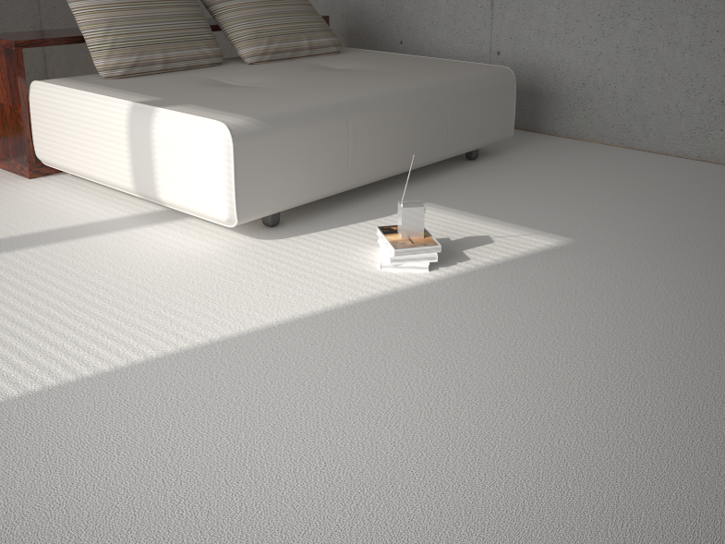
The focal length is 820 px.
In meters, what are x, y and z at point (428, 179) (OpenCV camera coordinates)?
(0.35, -0.49, 4.31)

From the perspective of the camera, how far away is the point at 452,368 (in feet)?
8.04

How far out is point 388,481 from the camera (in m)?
1.97

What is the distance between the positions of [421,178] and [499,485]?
258 centimetres

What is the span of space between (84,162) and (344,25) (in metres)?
2.93

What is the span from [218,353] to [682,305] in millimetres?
1590

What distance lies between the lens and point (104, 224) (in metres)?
3.65

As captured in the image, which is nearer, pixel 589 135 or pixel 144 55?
pixel 144 55

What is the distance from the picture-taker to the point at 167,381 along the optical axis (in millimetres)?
2402

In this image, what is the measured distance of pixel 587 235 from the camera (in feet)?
11.5

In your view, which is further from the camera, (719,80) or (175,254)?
(719,80)

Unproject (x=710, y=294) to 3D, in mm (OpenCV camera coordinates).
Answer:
(1263, 82, 2932)

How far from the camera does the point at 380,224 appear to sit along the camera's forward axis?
12.0 ft

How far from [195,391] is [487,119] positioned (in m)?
2.74

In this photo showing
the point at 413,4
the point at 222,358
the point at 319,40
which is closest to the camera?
the point at 222,358

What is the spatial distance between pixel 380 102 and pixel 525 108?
1876mm

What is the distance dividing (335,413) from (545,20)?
12.1 feet

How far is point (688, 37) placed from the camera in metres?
4.51

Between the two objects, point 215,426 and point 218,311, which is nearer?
point 215,426

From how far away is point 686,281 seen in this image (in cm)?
304

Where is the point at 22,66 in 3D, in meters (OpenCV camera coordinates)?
(-1.72, -1.04, 4.12)

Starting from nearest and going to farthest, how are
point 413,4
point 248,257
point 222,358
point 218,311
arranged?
point 222,358 → point 218,311 → point 248,257 → point 413,4

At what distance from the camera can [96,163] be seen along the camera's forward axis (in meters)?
3.89
